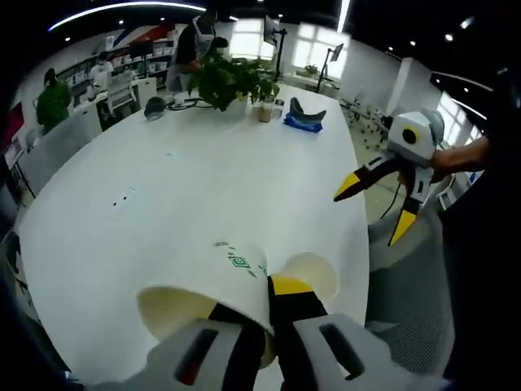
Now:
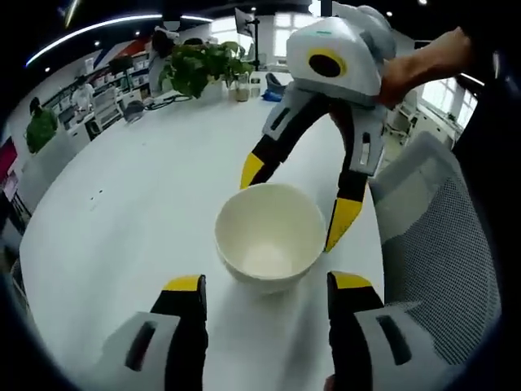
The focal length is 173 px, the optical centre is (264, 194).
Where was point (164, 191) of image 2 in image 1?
[197, 212]
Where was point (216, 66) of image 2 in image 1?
[247, 83]
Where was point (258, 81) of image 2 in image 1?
[282, 103]
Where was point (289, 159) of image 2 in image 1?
[307, 196]
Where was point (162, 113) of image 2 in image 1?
[184, 117]
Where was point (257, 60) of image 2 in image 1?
[278, 71]
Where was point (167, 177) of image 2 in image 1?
[198, 196]
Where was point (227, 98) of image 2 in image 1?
[250, 115]
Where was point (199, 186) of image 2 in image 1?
[231, 213]
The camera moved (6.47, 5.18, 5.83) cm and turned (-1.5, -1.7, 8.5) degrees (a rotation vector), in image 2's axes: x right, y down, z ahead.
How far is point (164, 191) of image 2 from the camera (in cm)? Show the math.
Same point in image 1: (197, 212)
Lens distortion: too large to triangulate
Depth by eye ≈ 28.4 cm
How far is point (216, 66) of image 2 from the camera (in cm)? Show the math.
Same point in image 1: (247, 83)
Lens distortion: too large to triangulate
Depth by eye ≈ 50.0 cm
